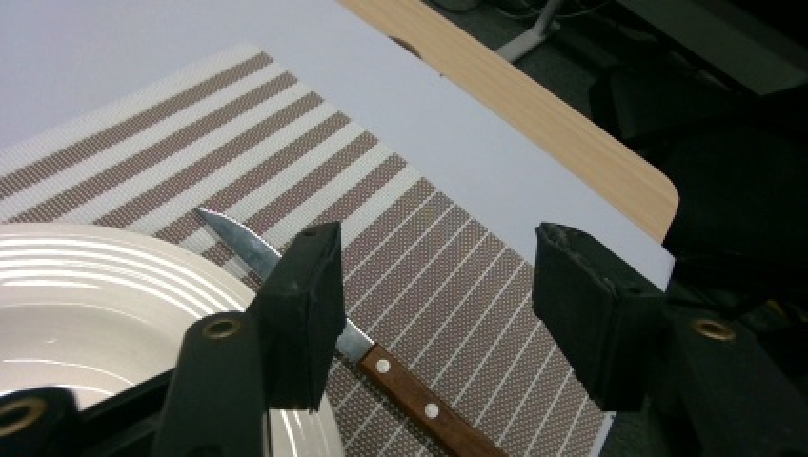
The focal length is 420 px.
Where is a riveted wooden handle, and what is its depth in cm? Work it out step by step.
Pixel: (387, 370)
Edge pixels: (417, 424), (438, 399)
Apparent size = √((438 - 417)² + (424 - 399)²) = 33 px
True size ≈ 1.3 cm
Depth = focal length × true size / apparent size = 420 × 1.3 / 33 = 16.5 cm
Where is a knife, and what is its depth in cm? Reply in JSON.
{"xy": [422, 414], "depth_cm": 17.3}
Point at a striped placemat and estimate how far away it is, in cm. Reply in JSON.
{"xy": [225, 139], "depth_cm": 22.9}
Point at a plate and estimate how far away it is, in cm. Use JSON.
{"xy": [107, 290], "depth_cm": 15.2}
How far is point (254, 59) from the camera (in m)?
0.265
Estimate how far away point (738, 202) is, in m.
0.683
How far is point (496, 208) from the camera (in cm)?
25.0
